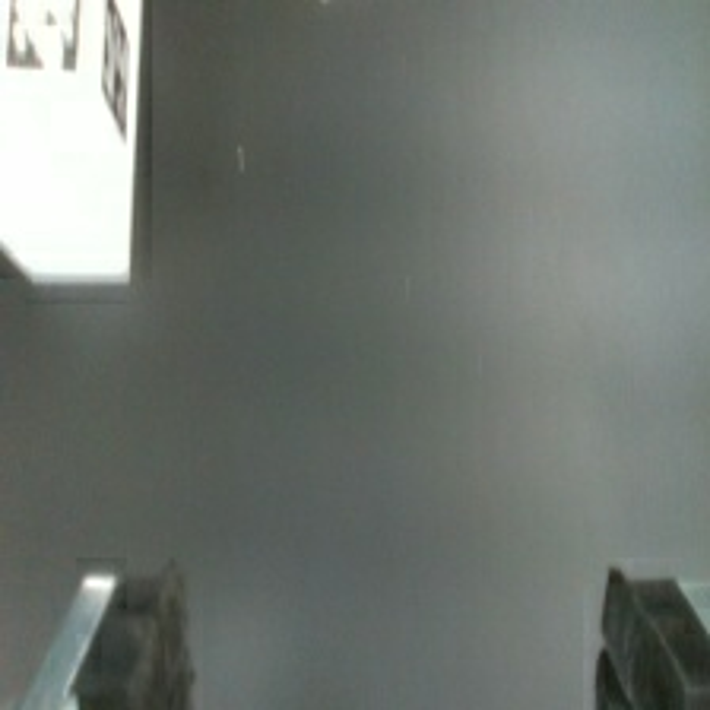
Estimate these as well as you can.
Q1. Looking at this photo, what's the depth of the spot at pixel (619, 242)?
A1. around 7.2 in

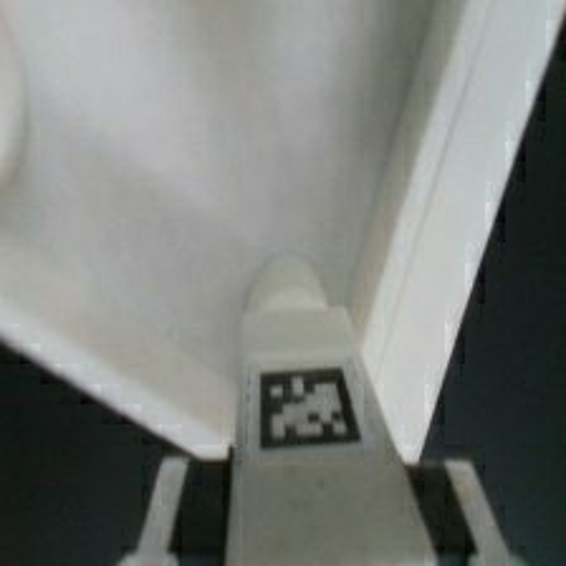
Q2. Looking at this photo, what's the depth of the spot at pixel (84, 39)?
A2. around 5.3 in

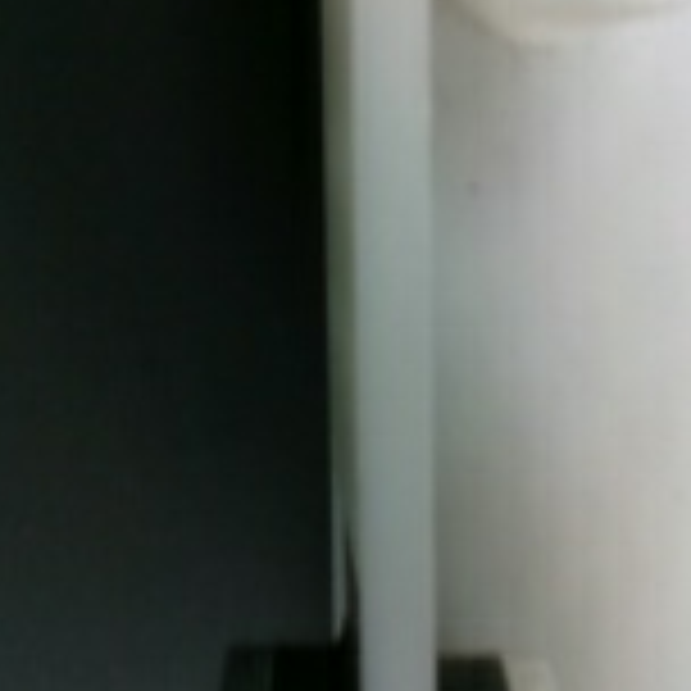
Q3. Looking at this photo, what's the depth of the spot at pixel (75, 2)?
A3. around 3.9 in

